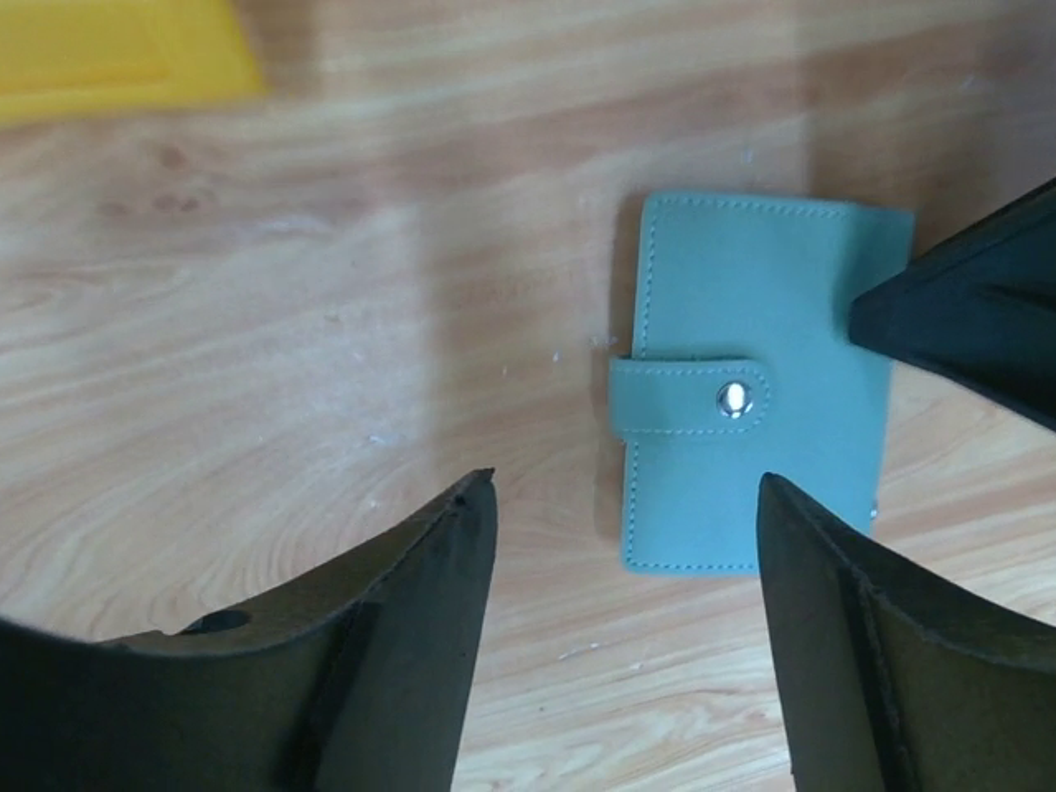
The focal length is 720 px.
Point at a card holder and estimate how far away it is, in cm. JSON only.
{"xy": [748, 395], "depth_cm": 19.4}
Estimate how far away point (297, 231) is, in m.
0.18
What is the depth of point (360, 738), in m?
0.07
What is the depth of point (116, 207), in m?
0.17
